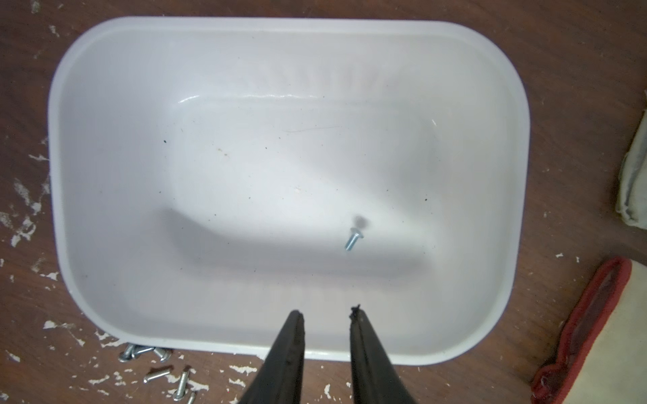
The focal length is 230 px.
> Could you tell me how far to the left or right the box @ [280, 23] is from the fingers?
2.3 centimetres to the left.
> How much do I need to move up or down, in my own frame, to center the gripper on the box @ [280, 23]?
10.9 centimetres up.
